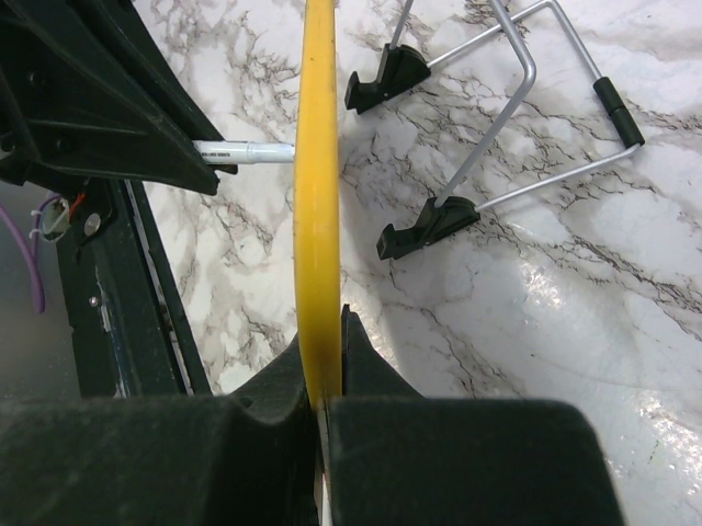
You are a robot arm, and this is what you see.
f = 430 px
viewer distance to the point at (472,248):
30.2 centimetres.
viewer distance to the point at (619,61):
28.9 centimetres.
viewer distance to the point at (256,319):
37.3 centimetres.
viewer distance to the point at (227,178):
44.0 centimetres.
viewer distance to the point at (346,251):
34.9 centimetres.
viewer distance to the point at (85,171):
19.7 centimetres.
